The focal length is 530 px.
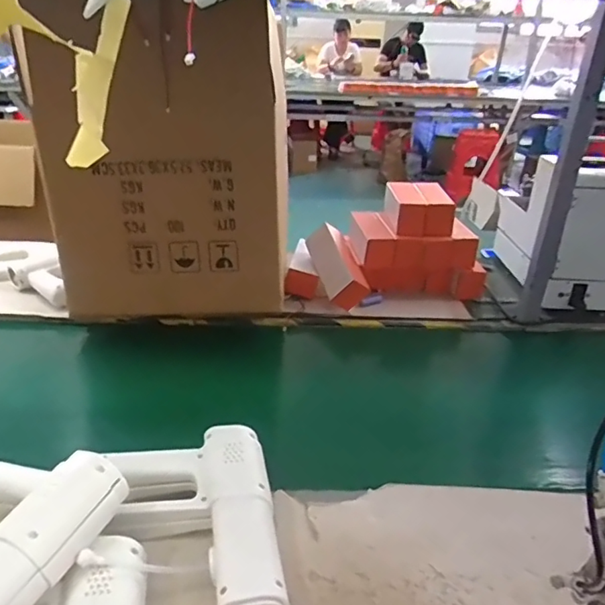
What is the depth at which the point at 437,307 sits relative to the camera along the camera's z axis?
1.079m

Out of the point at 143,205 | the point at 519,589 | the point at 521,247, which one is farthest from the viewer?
the point at 521,247

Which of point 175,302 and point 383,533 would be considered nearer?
point 383,533

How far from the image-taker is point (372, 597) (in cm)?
51.9

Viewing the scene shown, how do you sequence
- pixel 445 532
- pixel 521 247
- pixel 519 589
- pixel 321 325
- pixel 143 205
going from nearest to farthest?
pixel 519 589 < pixel 445 532 < pixel 143 205 < pixel 321 325 < pixel 521 247

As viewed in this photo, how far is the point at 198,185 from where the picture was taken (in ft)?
2.737

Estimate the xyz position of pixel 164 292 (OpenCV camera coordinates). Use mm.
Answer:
(-233, -16, 898)

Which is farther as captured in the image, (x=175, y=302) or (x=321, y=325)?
(x=321, y=325)

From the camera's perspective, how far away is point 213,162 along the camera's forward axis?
821 millimetres

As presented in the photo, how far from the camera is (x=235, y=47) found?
0.742 meters

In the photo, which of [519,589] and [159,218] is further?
[159,218]

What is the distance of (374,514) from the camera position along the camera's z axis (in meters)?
0.599

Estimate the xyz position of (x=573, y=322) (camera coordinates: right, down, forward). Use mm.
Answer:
(552, 42, 1084)

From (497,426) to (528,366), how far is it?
139 millimetres

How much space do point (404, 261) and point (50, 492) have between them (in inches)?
30.51

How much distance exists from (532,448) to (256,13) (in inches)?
36.77

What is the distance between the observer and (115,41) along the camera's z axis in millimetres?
400

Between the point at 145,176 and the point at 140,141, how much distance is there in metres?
0.053

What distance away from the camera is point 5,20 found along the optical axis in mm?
376

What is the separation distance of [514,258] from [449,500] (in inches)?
30.63

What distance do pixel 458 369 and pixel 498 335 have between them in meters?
0.102

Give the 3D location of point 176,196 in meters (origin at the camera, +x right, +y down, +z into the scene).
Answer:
(-0.199, -0.167, 0.840)

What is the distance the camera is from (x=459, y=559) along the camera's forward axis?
21.96 inches
